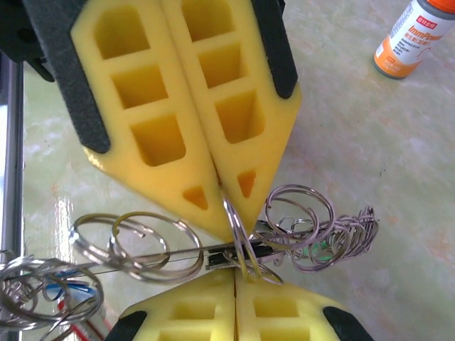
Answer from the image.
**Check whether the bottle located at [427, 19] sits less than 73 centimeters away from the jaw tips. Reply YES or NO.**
YES.

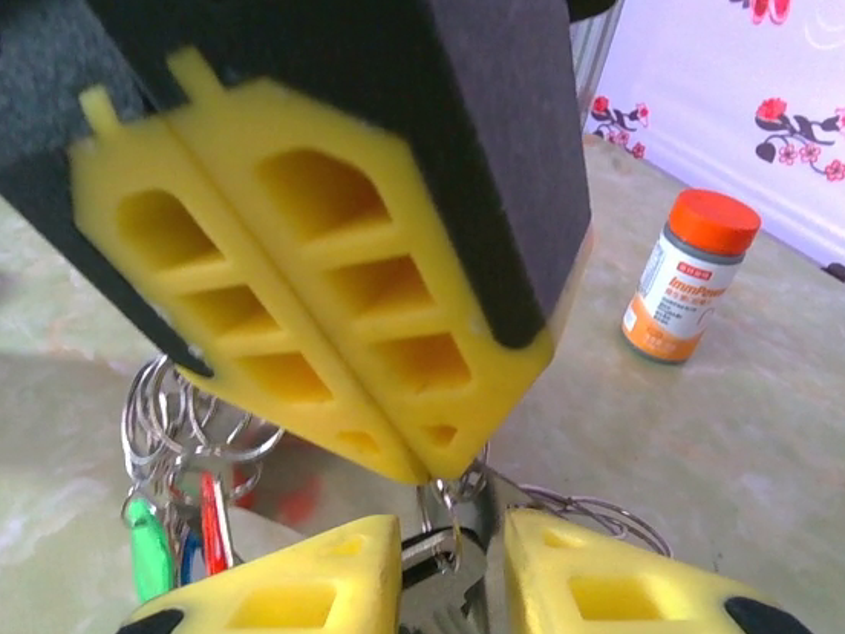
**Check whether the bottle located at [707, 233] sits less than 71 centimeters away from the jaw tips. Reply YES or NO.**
YES.

